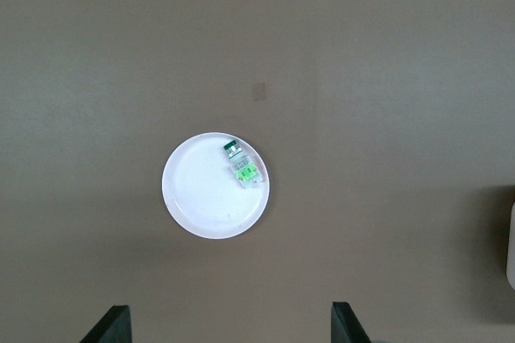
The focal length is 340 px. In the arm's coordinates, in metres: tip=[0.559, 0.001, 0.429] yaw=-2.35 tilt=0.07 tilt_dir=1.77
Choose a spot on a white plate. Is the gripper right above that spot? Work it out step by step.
White plate: pixel (206, 199)
Spot straight below the gripper: (258, 182)
Error right in the picture ≈ -0.094 m
Error up in the picture ≈ -0.031 m
Picture right, in the arm's axes = (cos(yaw), sin(yaw)) = (cos(-2.35), sin(-2.35)) = (-0.703, -0.711)
Picture up, in the arm's axes = (-sin(yaw), cos(yaw)) = (0.711, -0.703)
Move = error right · picture right + error up · picture up = -0.094 · (-0.703, -0.711) + (-0.031) · (0.711, -0.703) = (0.044, 0.089) m
Target = tip + move = (0.559, 0.001) + (0.044, 0.089) = (0.603, 0.090) m
Distance to move = √(0.044² + 0.089²) = 0.099 m
Lined up (within 0.02 m)? 0.099 ≥ 0.02, so no
